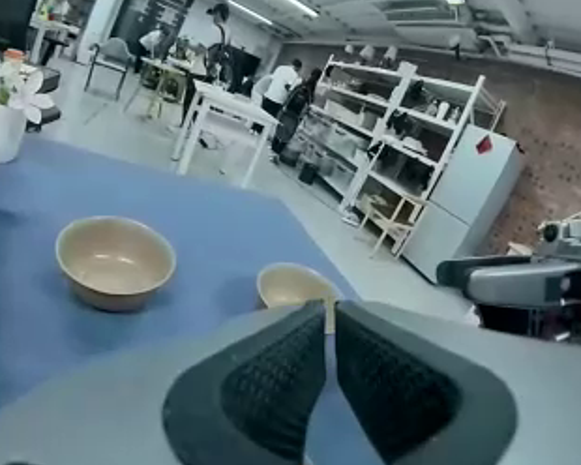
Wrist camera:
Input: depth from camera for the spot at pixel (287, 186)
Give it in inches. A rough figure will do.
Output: Looks like 134 in.
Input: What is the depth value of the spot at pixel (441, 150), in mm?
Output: I'd say 2675 mm.
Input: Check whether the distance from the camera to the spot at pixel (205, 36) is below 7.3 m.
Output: Yes
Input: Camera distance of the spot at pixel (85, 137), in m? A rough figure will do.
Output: The depth is 2.10 m.
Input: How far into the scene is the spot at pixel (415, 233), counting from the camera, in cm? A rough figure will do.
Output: Somewhere near 265 cm.
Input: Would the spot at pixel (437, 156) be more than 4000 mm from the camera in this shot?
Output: No
